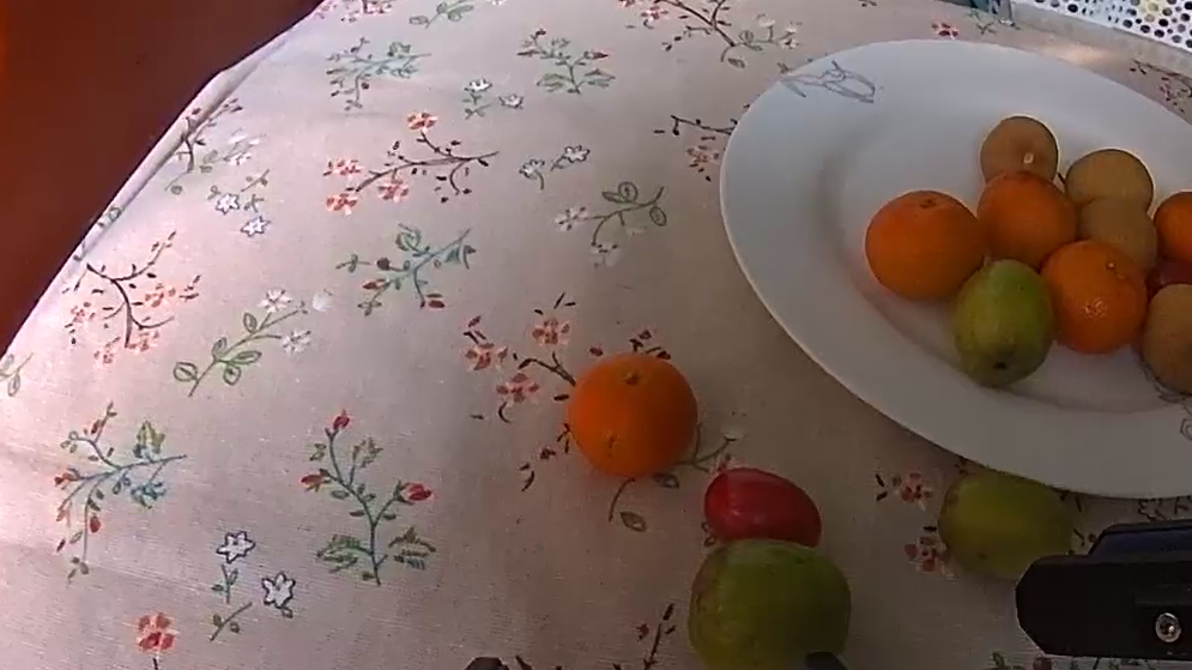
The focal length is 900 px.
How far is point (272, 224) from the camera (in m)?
0.280
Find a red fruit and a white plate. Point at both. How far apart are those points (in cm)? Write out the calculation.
Red fruit: at (751, 505), depth: about 19.6 cm
White plate: at (864, 127), depth: about 28.8 cm
Difference in the image plane: about 13.4 cm
Depth difference = 28.8 - 19.6 = 9.2 cm
Straight-line distance = sqrt(difference in the image plane^2 + depth difference^2) = sqrt(13.4^2 + 9.2^2) = 16.3 cm
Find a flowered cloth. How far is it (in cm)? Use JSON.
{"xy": [265, 472], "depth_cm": 22.0}
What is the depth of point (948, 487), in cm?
21.5
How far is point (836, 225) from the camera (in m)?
0.261
